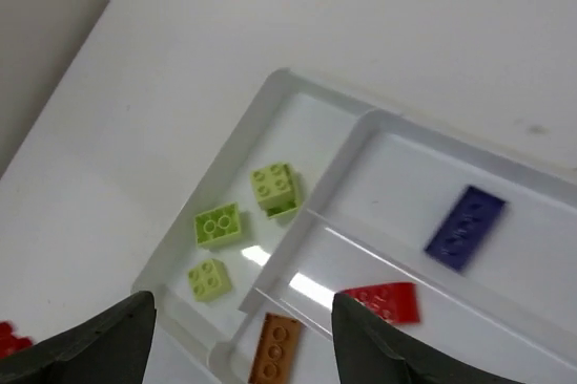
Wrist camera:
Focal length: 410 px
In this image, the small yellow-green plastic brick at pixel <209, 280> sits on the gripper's left.
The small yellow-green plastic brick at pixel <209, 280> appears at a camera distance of 15 in.
